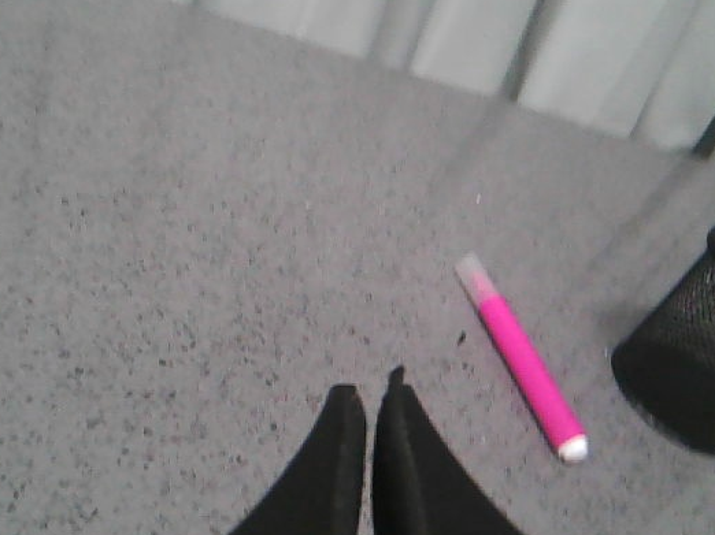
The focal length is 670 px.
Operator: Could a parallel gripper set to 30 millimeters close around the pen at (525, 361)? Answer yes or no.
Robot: yes
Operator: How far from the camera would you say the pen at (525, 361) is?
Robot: 13.4 inches
